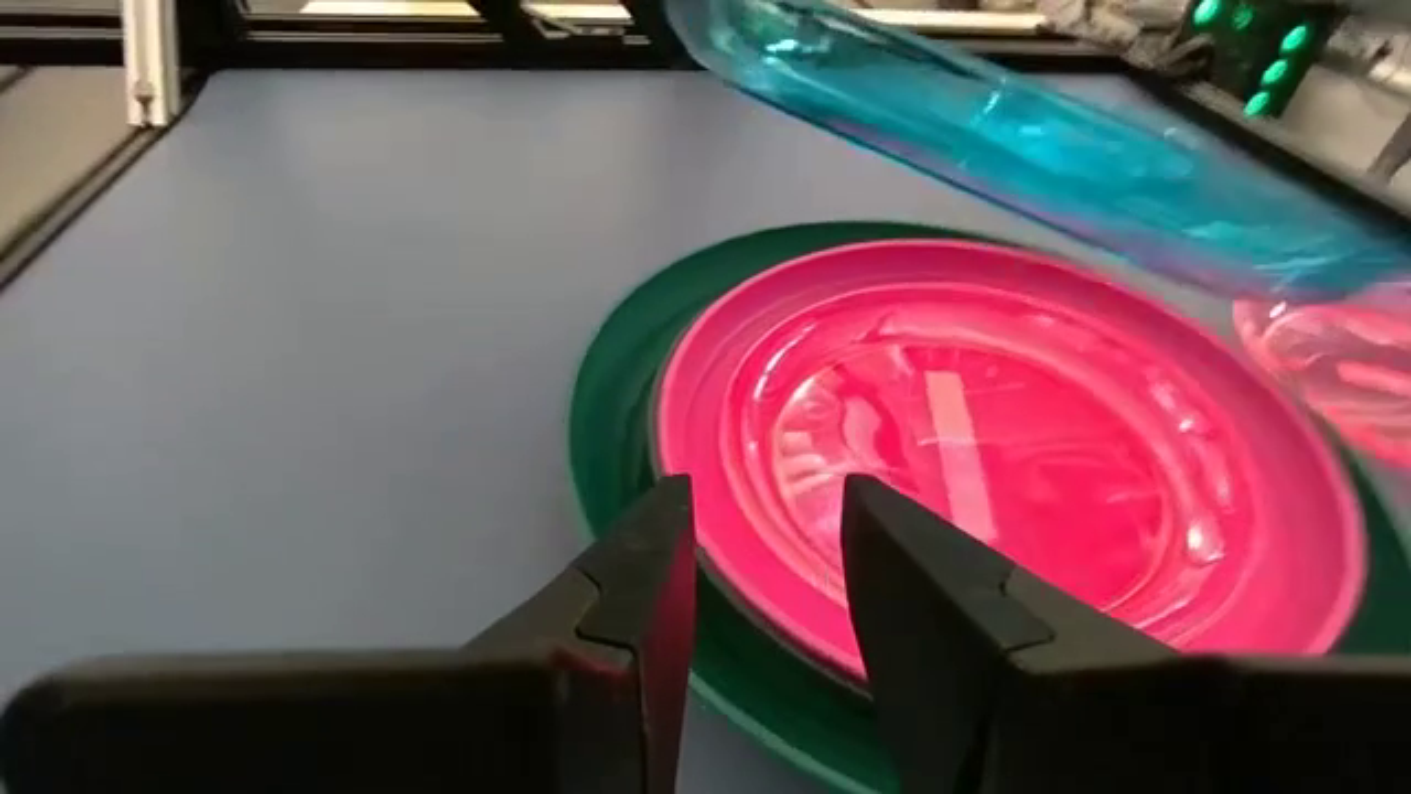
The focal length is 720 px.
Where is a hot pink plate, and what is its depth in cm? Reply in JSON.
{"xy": [938, 365], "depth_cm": 26.0}
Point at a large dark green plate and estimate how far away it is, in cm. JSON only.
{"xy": [805, 717], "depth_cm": 15.9}
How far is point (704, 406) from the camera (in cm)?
22.6
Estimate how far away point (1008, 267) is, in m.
0.277
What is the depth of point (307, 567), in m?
0.213
